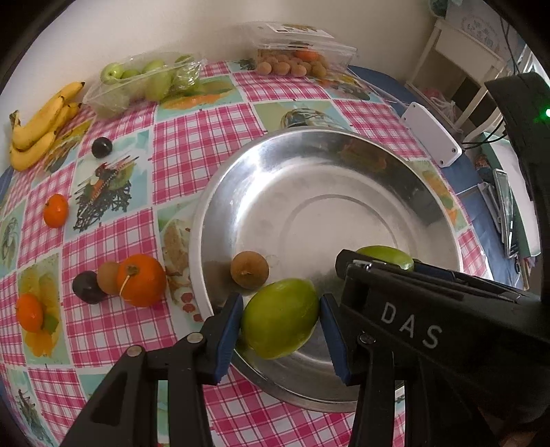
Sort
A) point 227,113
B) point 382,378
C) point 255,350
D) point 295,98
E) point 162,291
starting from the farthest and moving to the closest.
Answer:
1. point 295,98
2. point 227,113
3. point 162,291
4. point 255,350
5. point 382,378

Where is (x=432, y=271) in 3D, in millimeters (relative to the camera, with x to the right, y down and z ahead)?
(110, 21, 122)

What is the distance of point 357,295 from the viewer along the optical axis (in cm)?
6.7

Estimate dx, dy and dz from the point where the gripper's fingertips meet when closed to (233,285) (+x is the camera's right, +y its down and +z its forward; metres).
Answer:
(-0.030, -0.005, 0.008)

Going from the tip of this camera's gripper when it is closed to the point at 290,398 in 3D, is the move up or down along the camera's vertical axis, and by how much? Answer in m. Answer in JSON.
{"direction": "down", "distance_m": 0.054}

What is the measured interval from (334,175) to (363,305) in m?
0.160

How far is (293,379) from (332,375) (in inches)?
1.35

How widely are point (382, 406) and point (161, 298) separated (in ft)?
0.499

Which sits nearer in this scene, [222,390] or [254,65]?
[222,390]

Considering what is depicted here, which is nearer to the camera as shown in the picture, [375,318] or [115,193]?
[375,318]

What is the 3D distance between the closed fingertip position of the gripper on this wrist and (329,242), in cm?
6.8

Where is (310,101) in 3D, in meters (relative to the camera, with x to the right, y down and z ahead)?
(0.044, -0.195, 0.245)

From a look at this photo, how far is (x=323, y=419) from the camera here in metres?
0.116

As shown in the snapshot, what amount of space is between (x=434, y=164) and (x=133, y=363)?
15.47 inches

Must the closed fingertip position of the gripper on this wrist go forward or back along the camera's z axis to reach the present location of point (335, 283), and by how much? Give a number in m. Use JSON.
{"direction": "forward", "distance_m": 0.029}

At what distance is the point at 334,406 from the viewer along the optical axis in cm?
9.5

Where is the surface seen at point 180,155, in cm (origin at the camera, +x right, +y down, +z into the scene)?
(-10.0, -8.8, 18.6)

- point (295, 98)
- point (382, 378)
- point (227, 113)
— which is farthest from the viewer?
point (295, 98)

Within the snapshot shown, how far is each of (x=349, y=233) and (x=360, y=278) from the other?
0.118m

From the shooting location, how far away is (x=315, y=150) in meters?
0.187

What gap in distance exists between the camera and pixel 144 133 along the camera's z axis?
19.2 cm

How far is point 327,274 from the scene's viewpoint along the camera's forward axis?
0.161 m

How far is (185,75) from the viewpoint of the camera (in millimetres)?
195

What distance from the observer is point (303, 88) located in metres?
0.257

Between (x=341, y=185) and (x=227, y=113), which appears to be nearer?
(x=341, y=185)

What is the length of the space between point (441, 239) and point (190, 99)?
1.135 feet

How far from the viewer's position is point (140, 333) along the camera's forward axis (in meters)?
0.124
